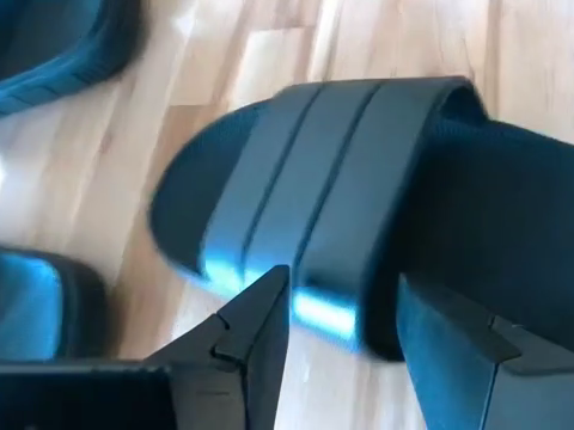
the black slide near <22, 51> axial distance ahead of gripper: 22.4 centimeters
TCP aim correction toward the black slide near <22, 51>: 23.6 centimeters left, 7.6 centimeters up
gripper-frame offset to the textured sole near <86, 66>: 15.7 centimeters left, 6.3 centimeters up, 16.8 centimeters forward
